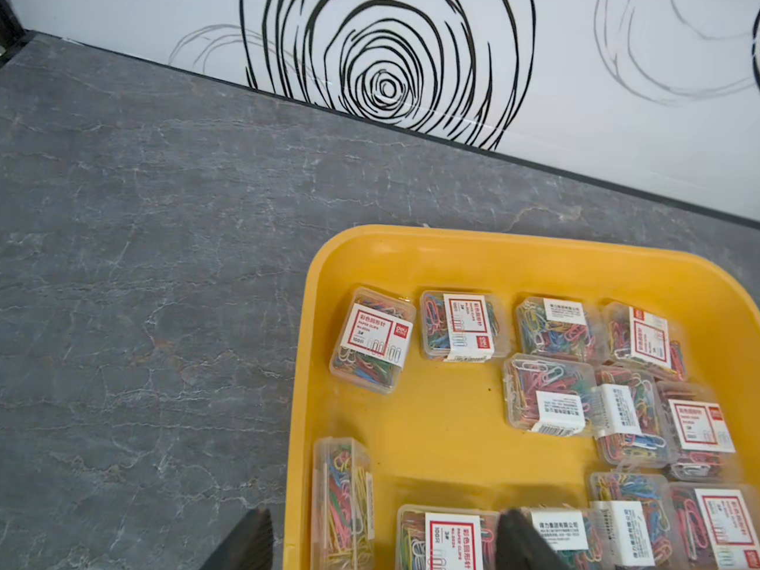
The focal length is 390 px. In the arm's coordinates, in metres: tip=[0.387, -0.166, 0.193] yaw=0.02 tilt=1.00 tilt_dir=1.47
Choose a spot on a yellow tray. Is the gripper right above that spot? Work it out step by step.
Yellow tray: pixel (449, 454)
Going straight down, the gripper lands at: (337, 529)
Error right in the picture ≈ 0.082 m
Error up in the picture ≈ 0.045 m
Picture right, in the arm's axes = (cos(yaw), sin(yaw)) = (cos(0.02), sin(0.02)) = (1.000, 0.020)
Picture up, in the arm's axes = (-sin(yaw), cos(yaw)) = (-0.020, 1.000)
Move = error right * picture right + error up * picture up = 0.082 * (1.000, 0.020) + 0.045 * (-0.020, 1.000) = (0.081, 0.047) m
Goal = tip + move = (0.387, -0.166) + (0.081, 0.047) = (0.468, -0.119) m
Length of the move = sqrt(0.081^2 + 0.047^2) = 0.094 m
Lined up (within 0.02 m)? 0.094 >= 0.02, so no
